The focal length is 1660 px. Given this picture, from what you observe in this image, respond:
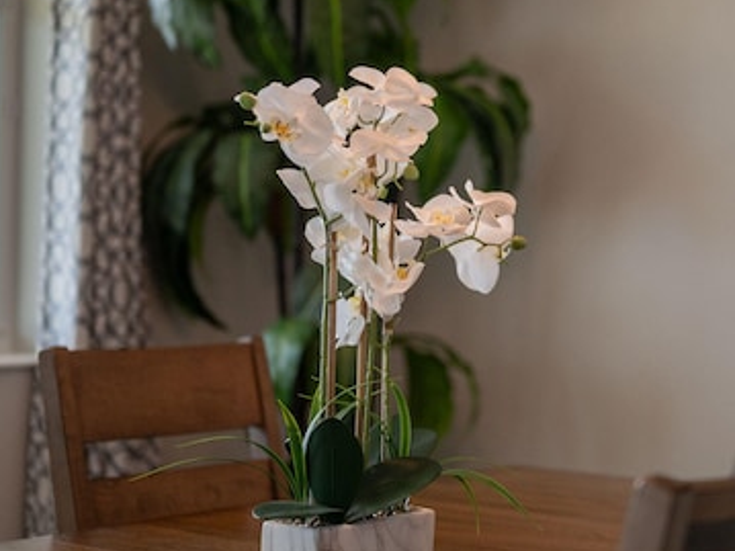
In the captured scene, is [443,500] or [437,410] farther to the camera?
[437,410]

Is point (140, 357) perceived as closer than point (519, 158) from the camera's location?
Yes

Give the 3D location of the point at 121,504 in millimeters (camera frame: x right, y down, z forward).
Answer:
(-363, 339, 2508)

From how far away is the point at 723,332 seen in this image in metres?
4.12

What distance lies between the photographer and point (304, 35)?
4.40 meters

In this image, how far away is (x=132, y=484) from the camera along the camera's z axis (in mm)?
2522

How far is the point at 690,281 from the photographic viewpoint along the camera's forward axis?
418 cm

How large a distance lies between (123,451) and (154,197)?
630mm

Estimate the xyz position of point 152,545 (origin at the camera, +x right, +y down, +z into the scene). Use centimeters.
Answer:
(-28, 35, 218)

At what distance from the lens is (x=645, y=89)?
4264 mm

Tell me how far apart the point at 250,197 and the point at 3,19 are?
2.56 ft

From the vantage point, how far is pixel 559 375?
14.6 feet

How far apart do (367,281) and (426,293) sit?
9.47 feet

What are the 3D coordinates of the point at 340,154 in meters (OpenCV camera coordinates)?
(-0.03, -0.13, 1.81)

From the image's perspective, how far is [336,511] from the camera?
6.06 feet

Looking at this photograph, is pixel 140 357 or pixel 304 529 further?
pixel 140 357

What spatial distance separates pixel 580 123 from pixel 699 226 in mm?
450

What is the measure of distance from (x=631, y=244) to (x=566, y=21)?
0.64 m

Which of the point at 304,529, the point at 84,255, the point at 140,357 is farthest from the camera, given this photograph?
the point at 84,255

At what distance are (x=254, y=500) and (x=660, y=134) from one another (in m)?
1.95

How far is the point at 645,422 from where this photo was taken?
14.0 ft

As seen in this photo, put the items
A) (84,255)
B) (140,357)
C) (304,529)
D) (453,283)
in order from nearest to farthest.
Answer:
(304,529) → (140,357) → (84,255) → (453,283)

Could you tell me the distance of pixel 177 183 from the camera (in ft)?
13.4
